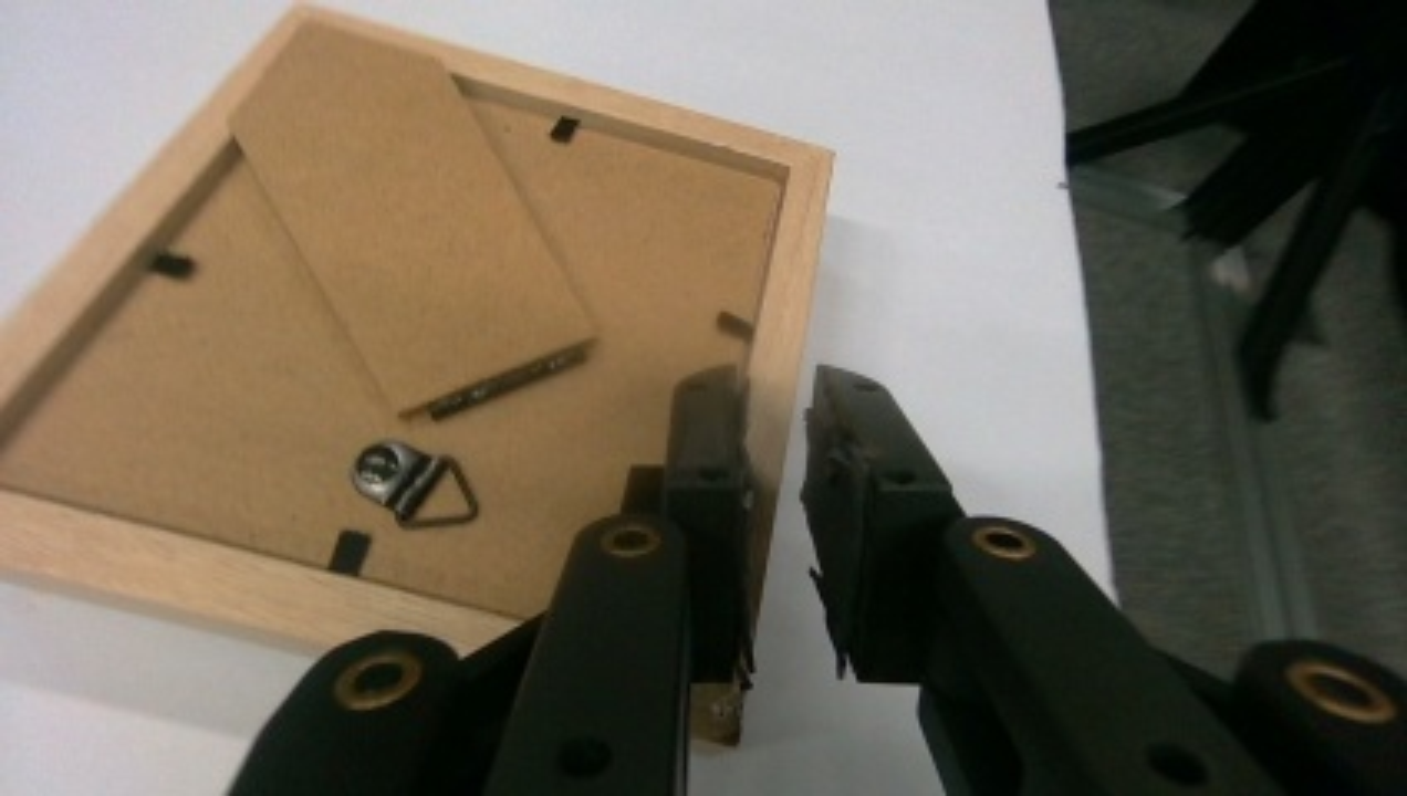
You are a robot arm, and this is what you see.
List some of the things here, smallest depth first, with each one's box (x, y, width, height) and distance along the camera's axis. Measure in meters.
1. wooden picture frame: [0, 10, 833, 640]; 0.102 m
2. black office chair: [1065, 0, 342, 418]; 0.925 m

